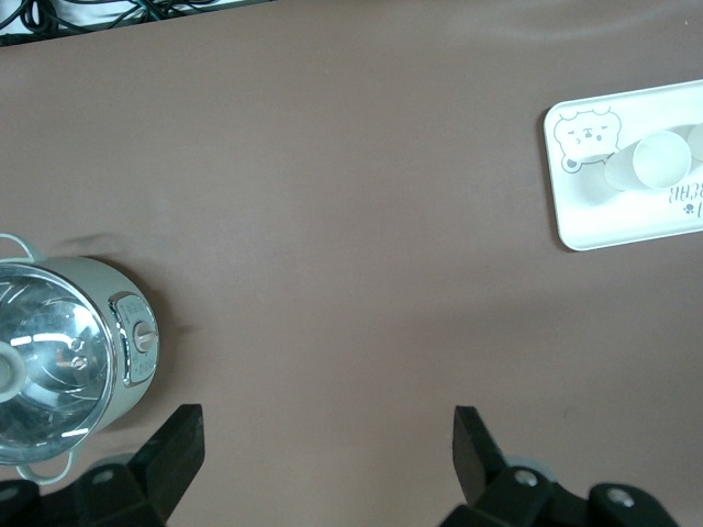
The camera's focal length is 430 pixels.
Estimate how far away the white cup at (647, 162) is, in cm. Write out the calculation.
True span: about 6.9 cm
Opposite edges: (636, 142), (661, 187)
Span in the image = sqrt((661 - 636)^2 + (187 - 142)^2) = 51 px
Distance from the camera = focal length * true span / span in the image = 430 * 6.9 / 51 = 58.2 cm
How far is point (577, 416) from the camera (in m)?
0.651
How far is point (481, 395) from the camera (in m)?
0.646
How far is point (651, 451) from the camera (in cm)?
65.7
